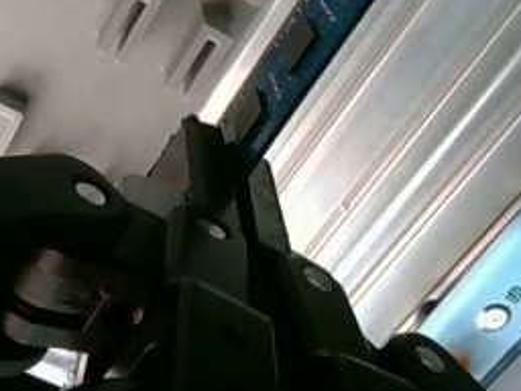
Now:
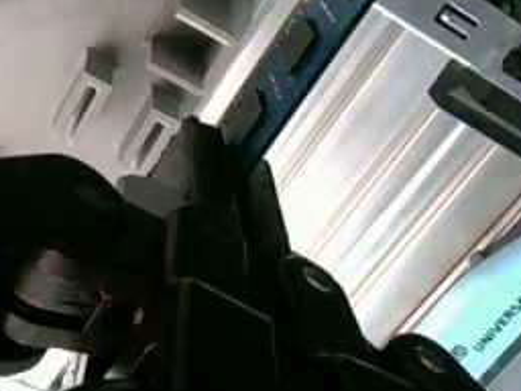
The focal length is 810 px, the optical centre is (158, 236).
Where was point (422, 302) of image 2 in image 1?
[474, 244]
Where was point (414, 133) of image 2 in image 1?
[473, 59]
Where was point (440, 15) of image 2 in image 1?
out of view
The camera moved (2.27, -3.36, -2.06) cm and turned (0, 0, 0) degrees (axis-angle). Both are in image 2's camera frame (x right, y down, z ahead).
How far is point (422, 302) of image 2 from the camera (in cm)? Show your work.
Match in image 1: (474, 244)
Lens distortion: small
Without the rotation = (474, 244) rotated by (0, 0, 0) degrees = (474, 244)
Parallax in y = 244 - 302 = -58 px
Pixels from centre = 244 - 236 = 8 px
Depth = (focal length * move down - pixels from centre * move ahead) / parallax = (810 * (-3.36) - 8 * (-2.06)) / (-58) = (-2721.6 - (-16.48)) / (-58) = -2705.12 / (-58) = 46.6 cm
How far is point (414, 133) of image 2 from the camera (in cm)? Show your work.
Match in image 1: (473, 59)
Lens distortion: small
Without the rotation = (473, 59) rotated by (0, 0, 0) degrees = (473, 59)
Parallax in y = 59 - 133 = -74 px
Pixels from centre = 59 - 236 = -177 px
Depth = (focal length * move down - pixels from centre * move ahead) / parallax = (810 * (-3.36) - (-177) * (-2.06)) / (-74) = (-2721.6 - 364.62) / (-74) = -3086.22 / (-74) = 41.7 cm
